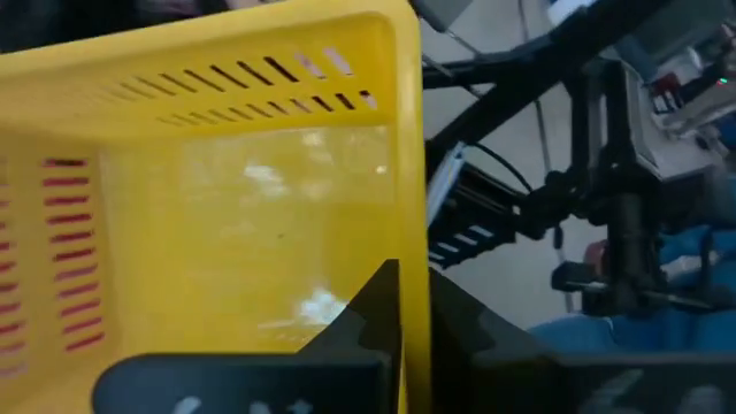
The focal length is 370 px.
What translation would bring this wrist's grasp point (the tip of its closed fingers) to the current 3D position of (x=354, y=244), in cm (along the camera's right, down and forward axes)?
(-1.7, -0.4, 5.7)

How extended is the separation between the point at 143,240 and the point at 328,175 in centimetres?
10.4

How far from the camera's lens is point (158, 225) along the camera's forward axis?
0.186 meters

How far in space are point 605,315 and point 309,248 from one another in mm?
477

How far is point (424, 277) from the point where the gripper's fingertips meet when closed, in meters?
0.035

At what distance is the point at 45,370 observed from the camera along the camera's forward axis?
16.5cm

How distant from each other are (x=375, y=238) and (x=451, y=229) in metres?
0.505

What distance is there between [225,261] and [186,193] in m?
0.038

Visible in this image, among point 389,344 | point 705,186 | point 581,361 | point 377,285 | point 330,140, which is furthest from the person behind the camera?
point 705,186

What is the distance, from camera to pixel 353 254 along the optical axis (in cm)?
16.7

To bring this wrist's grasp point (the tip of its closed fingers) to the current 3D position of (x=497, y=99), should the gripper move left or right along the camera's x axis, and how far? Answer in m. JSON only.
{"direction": "right", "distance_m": 0.135}

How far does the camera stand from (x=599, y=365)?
0.035m

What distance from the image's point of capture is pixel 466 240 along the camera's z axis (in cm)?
66.7

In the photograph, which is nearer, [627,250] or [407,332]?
[407,332]

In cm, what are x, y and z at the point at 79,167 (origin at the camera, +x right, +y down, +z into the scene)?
(-14.1, -2.1, 17.8)

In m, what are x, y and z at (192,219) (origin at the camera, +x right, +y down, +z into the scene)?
(-0.088, 0.004, 0.182)

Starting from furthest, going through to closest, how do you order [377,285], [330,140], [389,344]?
[330,140] → [377,285] → [389,344]

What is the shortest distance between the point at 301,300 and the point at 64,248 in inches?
4.50

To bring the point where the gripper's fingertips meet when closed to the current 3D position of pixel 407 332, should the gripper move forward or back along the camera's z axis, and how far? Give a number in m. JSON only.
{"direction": "back", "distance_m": 0.035}

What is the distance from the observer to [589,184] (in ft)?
1.775

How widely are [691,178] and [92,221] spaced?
61.2 cm

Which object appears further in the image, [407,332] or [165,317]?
[165,317]

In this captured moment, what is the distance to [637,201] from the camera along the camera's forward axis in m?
0.494

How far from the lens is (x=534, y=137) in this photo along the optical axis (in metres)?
2.671

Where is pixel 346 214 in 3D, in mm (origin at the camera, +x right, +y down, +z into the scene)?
(-11, 2, 167)

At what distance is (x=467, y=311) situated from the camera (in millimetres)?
72
